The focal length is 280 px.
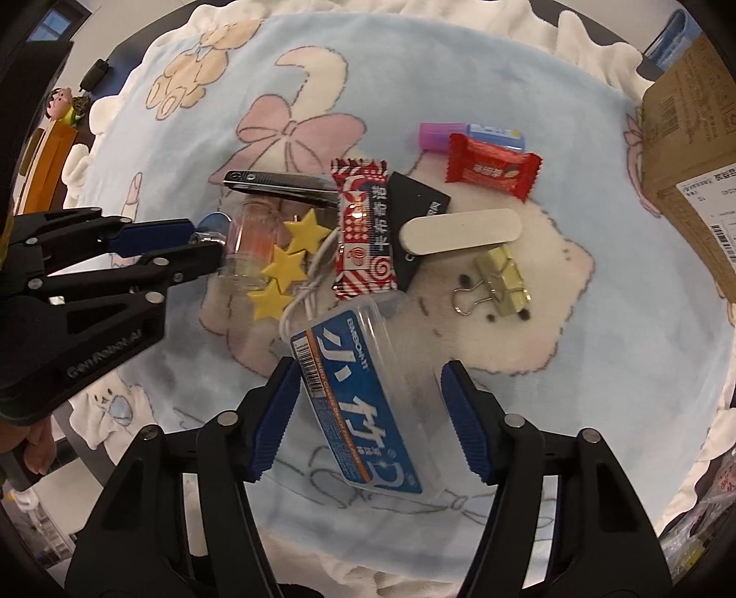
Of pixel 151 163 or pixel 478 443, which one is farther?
pixel 151 163

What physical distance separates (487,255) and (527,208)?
4.0cm

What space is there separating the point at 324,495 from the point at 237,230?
0.171 m

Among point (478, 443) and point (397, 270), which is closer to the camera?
point (478, 443)

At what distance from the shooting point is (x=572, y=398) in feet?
0.428

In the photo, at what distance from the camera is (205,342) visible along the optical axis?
0.157m

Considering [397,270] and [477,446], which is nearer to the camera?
[477,446]

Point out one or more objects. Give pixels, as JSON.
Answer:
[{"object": "clear plastic box", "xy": [363, 405]}]

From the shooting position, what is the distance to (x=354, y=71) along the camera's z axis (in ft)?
0.471

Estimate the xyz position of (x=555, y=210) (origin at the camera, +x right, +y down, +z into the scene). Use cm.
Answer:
(10.7, -4.7, 13.3)

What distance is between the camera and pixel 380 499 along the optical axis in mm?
145

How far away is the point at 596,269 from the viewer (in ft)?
0.423

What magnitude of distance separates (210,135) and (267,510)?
0.272 metres

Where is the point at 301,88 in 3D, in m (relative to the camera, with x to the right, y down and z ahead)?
(-0.044, -0.134, 0.148)

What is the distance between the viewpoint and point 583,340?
130 millimetres

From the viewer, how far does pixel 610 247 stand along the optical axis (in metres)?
0.127

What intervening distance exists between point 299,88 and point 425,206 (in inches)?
4.66

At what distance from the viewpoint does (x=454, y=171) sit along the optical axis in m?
0.135
